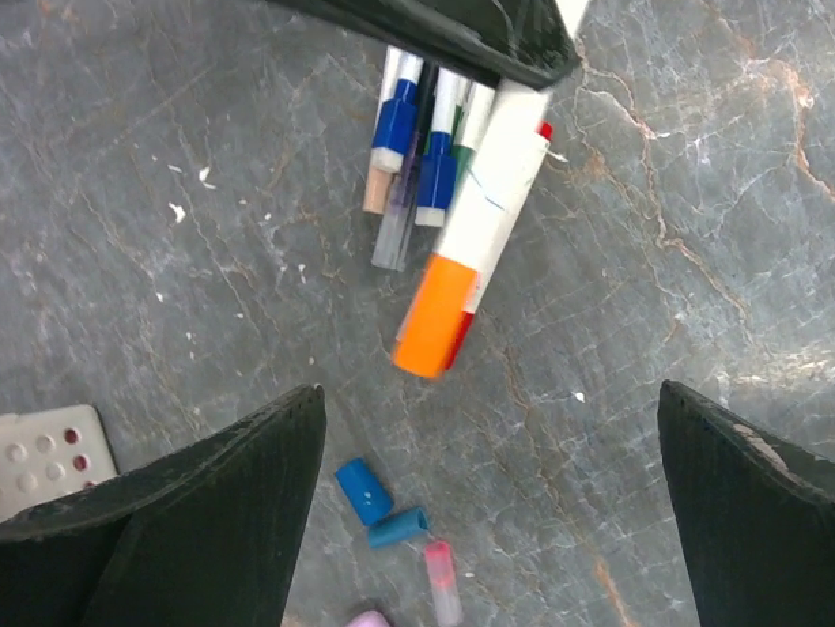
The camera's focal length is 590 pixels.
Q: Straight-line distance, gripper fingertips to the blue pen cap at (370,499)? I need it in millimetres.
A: 165 millimetres.
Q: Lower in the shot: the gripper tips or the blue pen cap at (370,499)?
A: The blue pen cap at (370,499).
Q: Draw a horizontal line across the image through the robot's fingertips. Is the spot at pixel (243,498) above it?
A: No.
